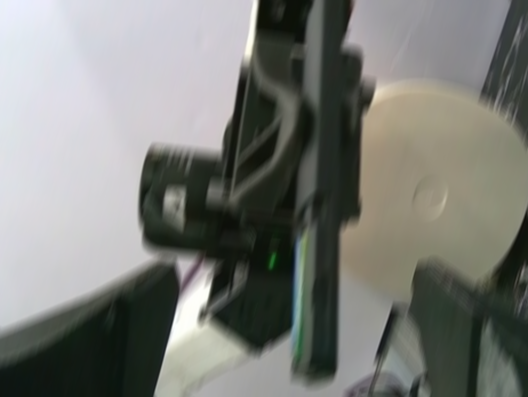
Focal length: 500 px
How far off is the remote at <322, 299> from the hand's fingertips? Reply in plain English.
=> Straight-line range from the fingertips to the remote at <322, 299>: 1.3 cm.
